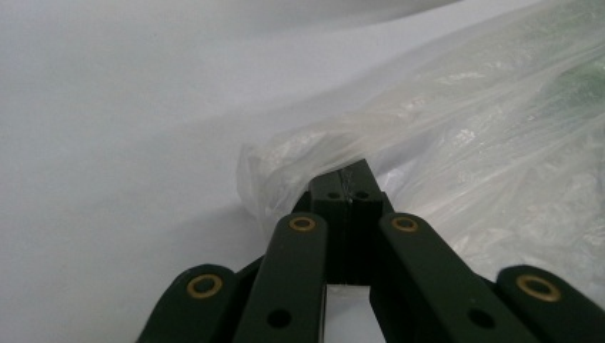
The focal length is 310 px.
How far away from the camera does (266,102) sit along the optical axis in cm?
11.4

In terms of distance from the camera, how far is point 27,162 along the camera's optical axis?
0.087m

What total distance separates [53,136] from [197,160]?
41mm

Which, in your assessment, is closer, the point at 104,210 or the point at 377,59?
the point at 104,210

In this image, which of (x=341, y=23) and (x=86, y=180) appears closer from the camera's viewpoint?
(x=86, y=180)

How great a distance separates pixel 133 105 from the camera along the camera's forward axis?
0.100m

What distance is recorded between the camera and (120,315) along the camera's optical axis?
3.34 inches

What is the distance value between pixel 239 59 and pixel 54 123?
62 millimetres

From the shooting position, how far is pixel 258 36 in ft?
0.394

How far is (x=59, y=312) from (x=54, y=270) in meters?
0.011

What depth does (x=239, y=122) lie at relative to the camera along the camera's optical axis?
0.359ft

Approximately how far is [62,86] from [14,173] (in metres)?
0.029

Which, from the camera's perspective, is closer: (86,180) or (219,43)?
(86,180)

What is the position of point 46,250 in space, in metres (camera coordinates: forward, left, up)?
(0.084, 0.070, -0.021)

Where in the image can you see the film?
(457, 135)

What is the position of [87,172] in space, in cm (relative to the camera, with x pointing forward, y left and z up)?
(9.1, 6.4, 0.0)

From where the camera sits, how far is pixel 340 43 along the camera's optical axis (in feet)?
0.428

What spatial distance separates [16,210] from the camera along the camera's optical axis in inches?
3.30
